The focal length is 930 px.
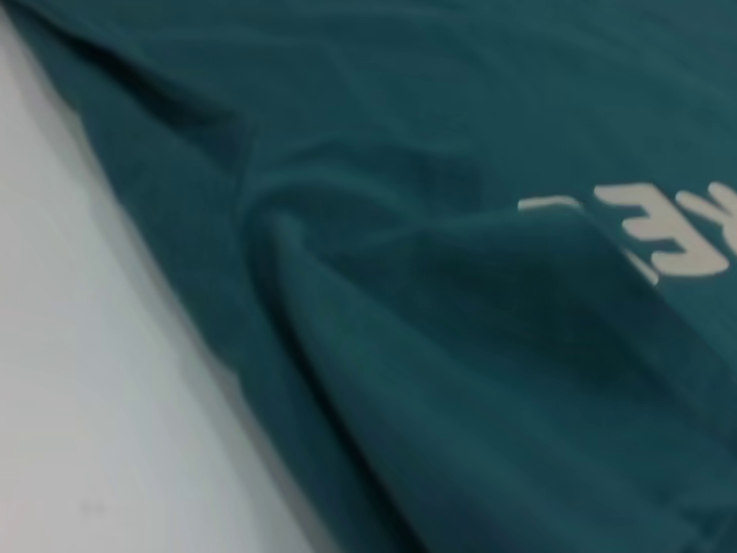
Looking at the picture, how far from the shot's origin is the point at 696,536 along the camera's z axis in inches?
9.51

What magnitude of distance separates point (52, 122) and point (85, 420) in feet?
0.417

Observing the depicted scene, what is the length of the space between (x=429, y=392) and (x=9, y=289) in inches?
4.64

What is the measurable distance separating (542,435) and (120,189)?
15.0 centimetres

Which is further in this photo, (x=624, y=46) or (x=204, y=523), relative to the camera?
(x=624, y=46)

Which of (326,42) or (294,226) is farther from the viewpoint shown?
(326,42)

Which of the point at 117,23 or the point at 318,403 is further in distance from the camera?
the point at 117,23

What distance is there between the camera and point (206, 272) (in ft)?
0.896

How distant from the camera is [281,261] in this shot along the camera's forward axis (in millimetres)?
270

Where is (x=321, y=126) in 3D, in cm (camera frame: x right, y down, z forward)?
(-1.8, -5.7, 35.3)

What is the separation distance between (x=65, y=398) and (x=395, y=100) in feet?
0.648

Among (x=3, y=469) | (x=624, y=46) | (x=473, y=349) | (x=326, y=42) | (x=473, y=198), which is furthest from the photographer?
(x=624, y=46)

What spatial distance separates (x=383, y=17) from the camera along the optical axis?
1.420 feet

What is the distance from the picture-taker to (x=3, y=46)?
342 millimetres

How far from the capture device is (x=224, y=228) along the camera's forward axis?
283 mm

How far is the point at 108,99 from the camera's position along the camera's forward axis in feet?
1.062

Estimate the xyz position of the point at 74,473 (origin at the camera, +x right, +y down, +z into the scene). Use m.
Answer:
(-0.069, 0.046, 0.220)

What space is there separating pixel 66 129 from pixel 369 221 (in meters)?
0.108

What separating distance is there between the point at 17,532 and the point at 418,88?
25.0 centimetres

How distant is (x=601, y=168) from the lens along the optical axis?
0.373 meters

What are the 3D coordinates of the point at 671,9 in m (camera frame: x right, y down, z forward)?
(0.169, -0.148, 0.528)

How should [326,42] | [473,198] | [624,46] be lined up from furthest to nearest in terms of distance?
1. [624,46]
2. [326,42]
3. [473,198]

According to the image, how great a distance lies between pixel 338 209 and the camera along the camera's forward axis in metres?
0.297
